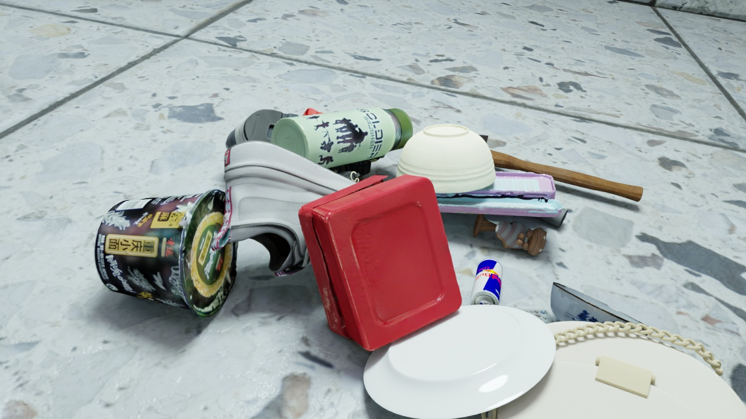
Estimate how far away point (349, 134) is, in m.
0.731
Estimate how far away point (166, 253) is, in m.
0.531
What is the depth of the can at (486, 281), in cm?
65.0
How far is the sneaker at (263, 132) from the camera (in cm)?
82.5
